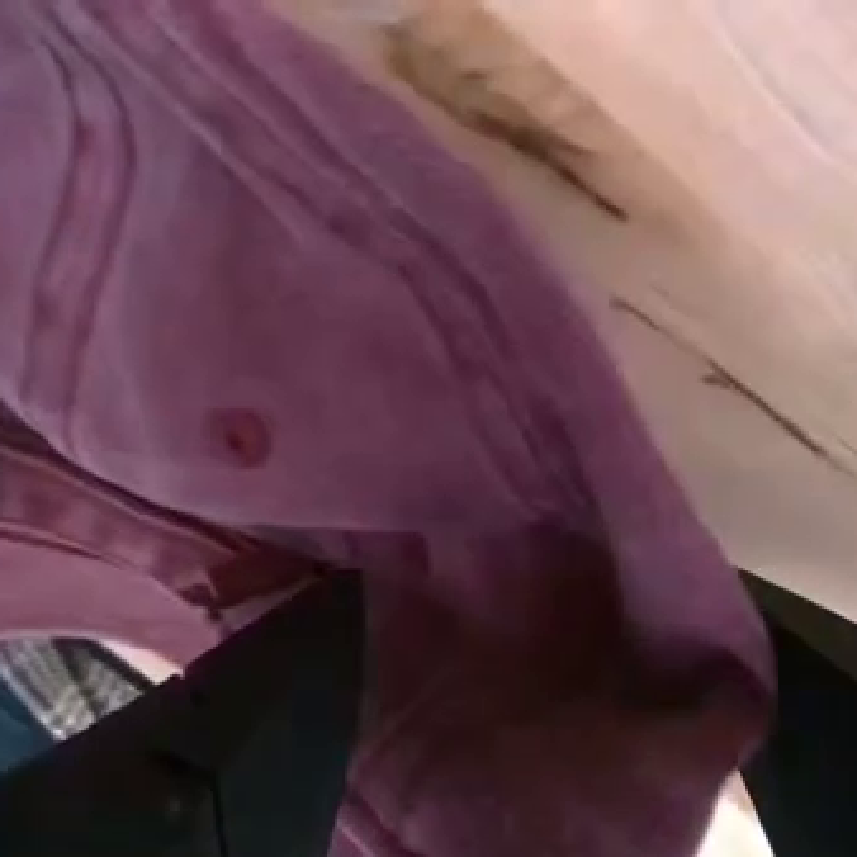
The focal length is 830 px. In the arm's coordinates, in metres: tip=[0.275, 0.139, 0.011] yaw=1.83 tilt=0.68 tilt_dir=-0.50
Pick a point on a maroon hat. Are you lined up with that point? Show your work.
Maroon hat: at (556, 685)
Spot straight below the gripper: (547, 599)
Error right in the image ~ 0.006 m
Error up in the image ~ -0.006 m
Image right, in the arm's axes = (cos(yaw), sin(yaw)) = (cos(1.83), sin(1.83)) = (-0.256, 0.967)
Image up, in the arm's axes = (-sin(yaw), cos(yaw)) = (-0.967, -0.256)
Move = error right * image right + error up * image up = 0.006 * (-0.256, 0.967) + (-0.006) * (-0.967, -0.256) = (0.004, 0.007) m
Target = tip + move = (0.275, 0.139) + (0.004, 0.007) = (0.279, 0.146) m
Length of the move = sqrt(0.004**2 + 0.007**2) = 0.008 m
Lined up (within 0.02 m)? 0.008 < 0.02, so yes
